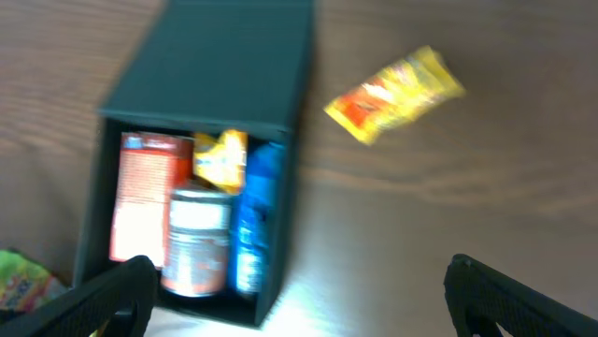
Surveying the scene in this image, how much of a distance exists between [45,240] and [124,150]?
20.0cm

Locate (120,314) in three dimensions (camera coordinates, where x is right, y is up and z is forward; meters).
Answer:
(-0.048, -0.040, 0.083)

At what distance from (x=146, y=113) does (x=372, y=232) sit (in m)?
0.268

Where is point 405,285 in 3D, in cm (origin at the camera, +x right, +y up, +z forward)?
(11.8, -12.9, 32.7)

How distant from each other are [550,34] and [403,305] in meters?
0.329

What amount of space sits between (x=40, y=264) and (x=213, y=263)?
281mm

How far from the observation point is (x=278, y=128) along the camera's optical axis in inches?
10.87

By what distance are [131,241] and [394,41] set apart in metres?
0.370

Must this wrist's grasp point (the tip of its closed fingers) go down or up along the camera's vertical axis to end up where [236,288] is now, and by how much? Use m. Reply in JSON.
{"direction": "down", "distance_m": 0.089}

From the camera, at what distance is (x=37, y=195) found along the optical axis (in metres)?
0.408

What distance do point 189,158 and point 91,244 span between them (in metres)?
0.138

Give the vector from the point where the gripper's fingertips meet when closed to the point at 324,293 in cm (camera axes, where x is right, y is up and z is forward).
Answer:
(3.2, -10.7, 24.6)

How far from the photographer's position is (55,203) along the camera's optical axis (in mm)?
403

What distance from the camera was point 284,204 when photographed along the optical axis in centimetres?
31.5

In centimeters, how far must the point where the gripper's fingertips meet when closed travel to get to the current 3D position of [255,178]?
22.6

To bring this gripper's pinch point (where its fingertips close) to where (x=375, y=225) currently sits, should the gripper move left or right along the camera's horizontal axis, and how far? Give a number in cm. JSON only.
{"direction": "right", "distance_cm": 8.8}

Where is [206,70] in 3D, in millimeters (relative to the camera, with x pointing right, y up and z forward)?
(-96, 103, 322)

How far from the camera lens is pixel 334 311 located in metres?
0.338

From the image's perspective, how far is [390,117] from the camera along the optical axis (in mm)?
317

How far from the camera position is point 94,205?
32.0cm

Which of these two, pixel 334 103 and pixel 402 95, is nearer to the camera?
pixel 402 95

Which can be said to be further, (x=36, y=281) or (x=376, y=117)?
(x=36, y=281)

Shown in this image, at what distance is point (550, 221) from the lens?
308mm

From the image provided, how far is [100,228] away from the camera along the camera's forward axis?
1.087 feet
